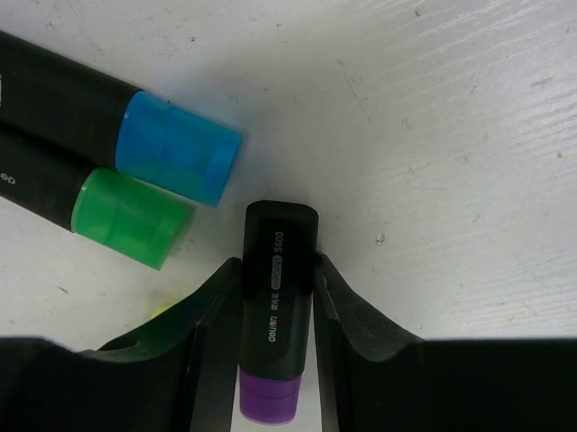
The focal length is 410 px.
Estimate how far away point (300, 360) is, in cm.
15.4
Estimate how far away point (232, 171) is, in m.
0.133
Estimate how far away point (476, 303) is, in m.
0.151
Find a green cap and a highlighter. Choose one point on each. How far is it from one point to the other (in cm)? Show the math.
Green cap: at (121, 213), depth ≈ 12.9 cm
Highlighter: at (98, 117), depth ≈ 11.2 cm
Difference across the image ≈ 2.7 cm
Depth difference = 12.9 − 11.2 = 1.7 cm
Total distance = √(difference across the image² + depth difference²) = √(2.7² + 1.7²) = 3.2 cm
